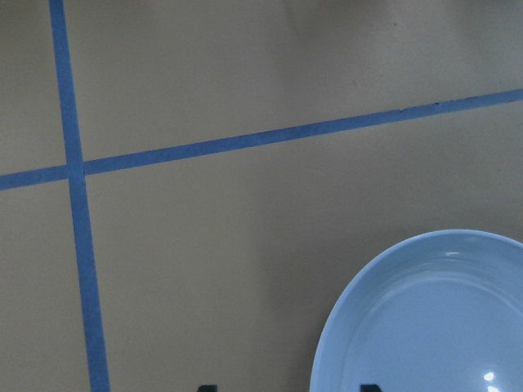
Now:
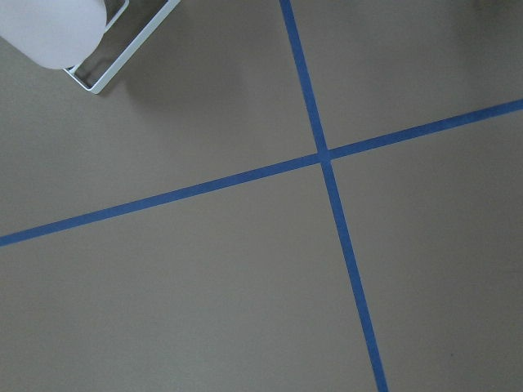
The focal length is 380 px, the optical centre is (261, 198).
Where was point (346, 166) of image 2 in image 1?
[108, 186]
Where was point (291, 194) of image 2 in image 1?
[11, 224]
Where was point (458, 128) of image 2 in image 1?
[270, 146]
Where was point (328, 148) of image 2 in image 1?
[85, 159]
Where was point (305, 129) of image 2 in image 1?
[53, 131]
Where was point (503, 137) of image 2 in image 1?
[329, 161]
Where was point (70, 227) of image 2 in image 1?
out of view
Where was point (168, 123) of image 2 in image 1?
out of view
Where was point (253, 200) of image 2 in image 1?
out of view
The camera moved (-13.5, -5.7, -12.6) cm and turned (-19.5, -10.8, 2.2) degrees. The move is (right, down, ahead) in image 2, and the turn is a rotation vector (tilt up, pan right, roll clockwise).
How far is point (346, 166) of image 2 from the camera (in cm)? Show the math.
In image 1: (108, 186)
Lens distortion: small
With the camera's turn undone = (108, 186) rotated by (19.5, 10.8, -2.2) degrees = (177, 59)
Disparity in x = 177 - 346 = -169 px
Pixels from centre = 177 - 261 = -84 px
Depth = (focal length * move right - pixels from centre * move ahead) / disparity = (380 * (-13.5) - (-84) * (-12.6)) / (-169) = (-5130 - 1058.4) / (-169) = -6188.4 / (-169) = 36.6 cm
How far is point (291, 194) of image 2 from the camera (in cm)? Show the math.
In image 1: (11, 224)
Lens distortion: small
With the camera's turn undone = (11, 224) rotated by (19.5, 10.8, -2.2) degrees = (97, 103)
Disparity in x = 97 - 291 = -194 px
Pixels from centre = 97 - 261 = -164 px
Depth = (focal length * move right - pixels from centre * move ahead) / disparity = (380 * (-13.5) - (-164) * (-12.6)) / (-194) = (-5130 - 2066.4) / (-194) = -7196.4 / (-194) = 37.1 cm
